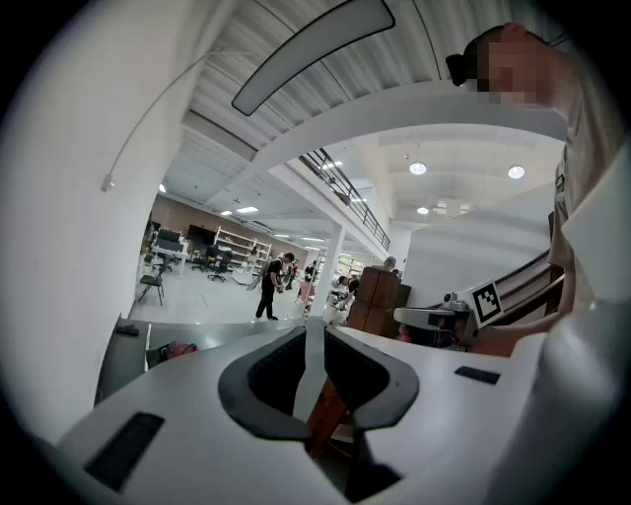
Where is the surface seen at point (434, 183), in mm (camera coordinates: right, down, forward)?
(4984, -2942, 4896)

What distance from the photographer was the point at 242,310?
332.5cm

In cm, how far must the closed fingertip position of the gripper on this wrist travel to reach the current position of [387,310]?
57.9

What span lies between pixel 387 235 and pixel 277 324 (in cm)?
744.0

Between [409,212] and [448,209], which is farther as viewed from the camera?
[409,212]

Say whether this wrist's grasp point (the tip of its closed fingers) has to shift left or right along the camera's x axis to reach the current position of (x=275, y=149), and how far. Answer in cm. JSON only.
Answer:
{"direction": "left", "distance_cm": 49.8}

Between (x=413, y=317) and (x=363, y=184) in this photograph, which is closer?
(x=413, y=317)

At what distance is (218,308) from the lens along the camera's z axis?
9.689ft

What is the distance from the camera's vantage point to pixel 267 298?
10.185ft

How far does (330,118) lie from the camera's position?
41.91 inches

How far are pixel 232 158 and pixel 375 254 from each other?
5.813m

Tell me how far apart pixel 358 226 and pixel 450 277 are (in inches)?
123.00

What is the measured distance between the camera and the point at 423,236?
172.4cm

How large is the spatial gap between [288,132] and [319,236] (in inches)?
168.57

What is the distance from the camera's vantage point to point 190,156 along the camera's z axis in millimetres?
2141

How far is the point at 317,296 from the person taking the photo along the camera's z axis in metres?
3.762

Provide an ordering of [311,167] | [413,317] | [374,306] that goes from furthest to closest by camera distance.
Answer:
[311,167], [374,306], [413,317]

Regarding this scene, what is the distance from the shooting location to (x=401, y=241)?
7453mm

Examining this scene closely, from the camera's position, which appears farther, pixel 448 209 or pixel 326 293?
pixel 448 209

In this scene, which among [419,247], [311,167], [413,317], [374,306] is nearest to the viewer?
[413,317]

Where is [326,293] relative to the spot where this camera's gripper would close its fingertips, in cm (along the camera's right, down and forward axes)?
(29.3, 95.1, 360.3)

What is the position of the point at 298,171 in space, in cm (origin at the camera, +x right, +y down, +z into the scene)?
(-28.5, -141.3, 232.5)

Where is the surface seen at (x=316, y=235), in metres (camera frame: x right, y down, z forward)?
(0.075, -0.728, 5.666)

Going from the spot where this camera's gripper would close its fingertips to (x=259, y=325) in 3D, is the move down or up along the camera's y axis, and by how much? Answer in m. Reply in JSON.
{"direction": "down", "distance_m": 1.166}

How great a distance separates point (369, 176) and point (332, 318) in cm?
504.7

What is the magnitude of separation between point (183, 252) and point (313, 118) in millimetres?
4703

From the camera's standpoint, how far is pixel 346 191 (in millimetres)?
4318
